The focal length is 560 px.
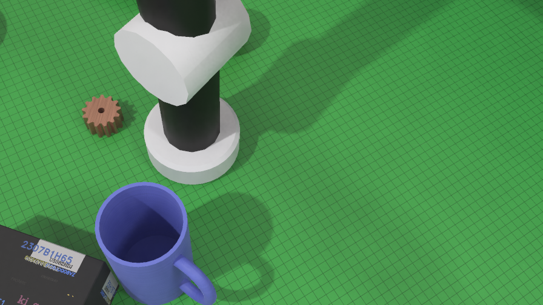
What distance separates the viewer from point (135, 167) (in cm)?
55.9

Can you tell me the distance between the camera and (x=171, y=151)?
1.742 ft

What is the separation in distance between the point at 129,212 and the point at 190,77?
0.439 ft

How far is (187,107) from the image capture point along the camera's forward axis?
18.29 inches

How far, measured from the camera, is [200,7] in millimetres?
379

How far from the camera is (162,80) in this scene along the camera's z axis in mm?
414

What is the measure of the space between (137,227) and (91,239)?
5.7cm

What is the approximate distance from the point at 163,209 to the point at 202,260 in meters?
0.080

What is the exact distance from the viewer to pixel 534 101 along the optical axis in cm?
63.6

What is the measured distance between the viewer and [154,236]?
20.55 inches

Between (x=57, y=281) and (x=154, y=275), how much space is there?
76mm

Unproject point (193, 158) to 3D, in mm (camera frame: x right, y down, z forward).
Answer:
(-74, 5, 529)

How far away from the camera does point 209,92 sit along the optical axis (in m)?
0.460

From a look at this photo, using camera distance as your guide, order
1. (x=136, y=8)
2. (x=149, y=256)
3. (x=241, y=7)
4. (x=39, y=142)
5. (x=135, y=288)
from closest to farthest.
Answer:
1. (x=241, y=7)
2. (x=135, y=288)
3. (x=149, y=256)
4. (x=39, y=142)
5. (x=136, y=8)

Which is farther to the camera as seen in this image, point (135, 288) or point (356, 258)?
point (356, 258)

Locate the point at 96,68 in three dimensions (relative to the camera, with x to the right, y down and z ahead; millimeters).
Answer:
(-190, -91, 612)

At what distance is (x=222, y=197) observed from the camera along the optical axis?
1.806ft

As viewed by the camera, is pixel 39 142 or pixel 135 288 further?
pixel 39 142

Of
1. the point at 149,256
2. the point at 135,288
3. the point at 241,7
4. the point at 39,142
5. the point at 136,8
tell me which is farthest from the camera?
the point at 136,8

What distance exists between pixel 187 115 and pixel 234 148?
80mm

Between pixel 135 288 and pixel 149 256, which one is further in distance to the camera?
pixel 149 256

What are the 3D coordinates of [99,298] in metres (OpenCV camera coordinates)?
(-0.139, 0.118, 0.454)

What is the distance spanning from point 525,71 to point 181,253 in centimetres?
46.4
